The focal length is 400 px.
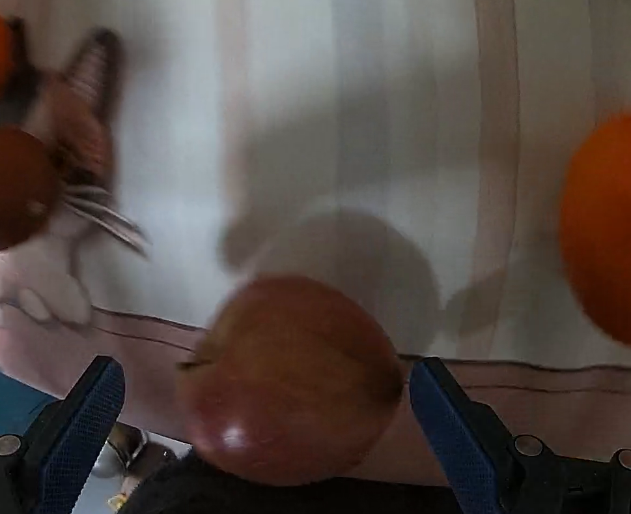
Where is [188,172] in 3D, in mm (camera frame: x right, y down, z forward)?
(-51, -34, 156)

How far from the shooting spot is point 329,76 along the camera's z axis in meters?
0.130

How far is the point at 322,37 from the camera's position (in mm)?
125

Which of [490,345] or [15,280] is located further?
[15,280]

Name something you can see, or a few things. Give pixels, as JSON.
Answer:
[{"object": "red apple", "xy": [292, 383]}]

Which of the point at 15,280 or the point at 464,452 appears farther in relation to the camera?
the point at 15,280

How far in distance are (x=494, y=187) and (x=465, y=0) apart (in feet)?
0.212

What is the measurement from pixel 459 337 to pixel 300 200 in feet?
0.267

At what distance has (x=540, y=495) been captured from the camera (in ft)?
0.195

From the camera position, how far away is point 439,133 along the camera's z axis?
127 millimetres

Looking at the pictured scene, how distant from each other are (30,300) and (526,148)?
283mm

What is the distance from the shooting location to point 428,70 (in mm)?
121

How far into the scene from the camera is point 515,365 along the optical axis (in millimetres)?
148

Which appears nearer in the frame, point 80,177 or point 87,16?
point 87,16

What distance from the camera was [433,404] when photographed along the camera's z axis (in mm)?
103

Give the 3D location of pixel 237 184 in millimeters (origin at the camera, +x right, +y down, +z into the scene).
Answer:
(-30, -28, 152)

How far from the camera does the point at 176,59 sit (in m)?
0.140
